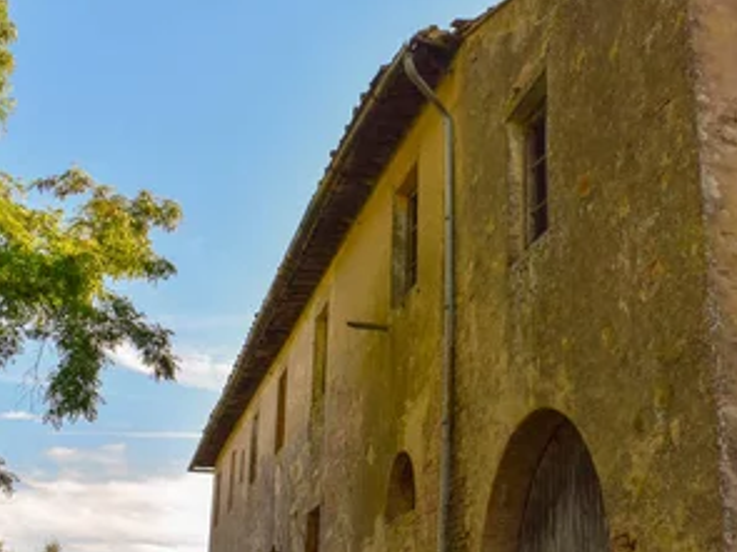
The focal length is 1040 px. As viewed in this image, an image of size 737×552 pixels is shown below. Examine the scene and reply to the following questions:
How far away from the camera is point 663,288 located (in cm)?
617

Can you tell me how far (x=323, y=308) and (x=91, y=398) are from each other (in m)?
5.16

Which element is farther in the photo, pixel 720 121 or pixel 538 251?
pixel 538 251

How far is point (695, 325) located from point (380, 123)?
664 centimetres

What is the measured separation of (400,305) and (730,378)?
6.12 meters

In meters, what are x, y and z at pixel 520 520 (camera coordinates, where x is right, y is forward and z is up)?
(1.24, 8.34, -1.99)

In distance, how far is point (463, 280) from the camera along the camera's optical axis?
9.47 meters

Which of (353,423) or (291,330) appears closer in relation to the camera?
(353,423)

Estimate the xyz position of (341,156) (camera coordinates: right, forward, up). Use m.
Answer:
(-0.30, 12.37, 1.39)

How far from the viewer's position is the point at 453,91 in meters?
10.4

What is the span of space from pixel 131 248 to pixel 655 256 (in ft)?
22.1

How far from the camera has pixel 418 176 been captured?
37.9ft

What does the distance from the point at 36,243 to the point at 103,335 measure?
1.23 m

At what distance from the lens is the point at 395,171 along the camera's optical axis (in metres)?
12.3

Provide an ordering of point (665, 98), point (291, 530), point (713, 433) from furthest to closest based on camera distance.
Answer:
point (291, 530) → point (665, 98) → point (713, 433)

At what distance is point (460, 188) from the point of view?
984cm

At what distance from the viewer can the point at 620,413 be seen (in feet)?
21.1

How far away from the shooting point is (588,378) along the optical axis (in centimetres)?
693

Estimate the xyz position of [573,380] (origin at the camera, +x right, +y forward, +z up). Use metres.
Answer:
(1.42, 7.13, -0.73)

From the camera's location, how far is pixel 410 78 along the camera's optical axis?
1055cm

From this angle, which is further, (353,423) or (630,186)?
(353,423)

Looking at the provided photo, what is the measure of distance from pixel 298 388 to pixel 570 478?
964 centimetres

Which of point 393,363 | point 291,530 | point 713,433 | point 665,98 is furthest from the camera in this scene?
point 291,530
